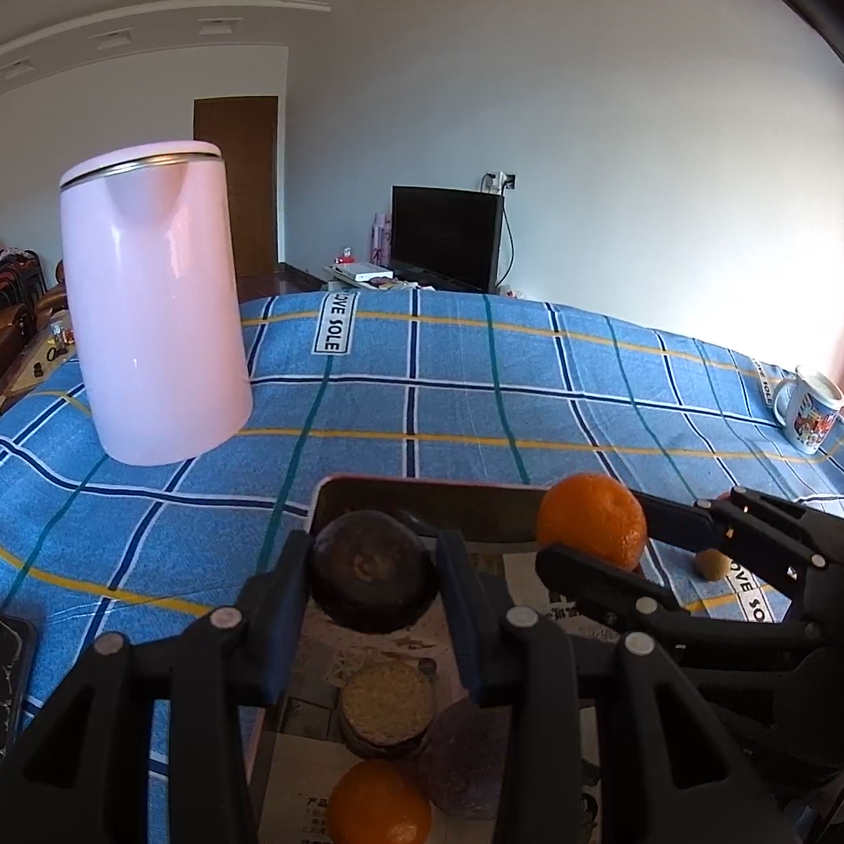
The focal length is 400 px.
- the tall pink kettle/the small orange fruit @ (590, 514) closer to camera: small orange fruit
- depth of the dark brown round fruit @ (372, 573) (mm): 103
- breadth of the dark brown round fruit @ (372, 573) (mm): 37
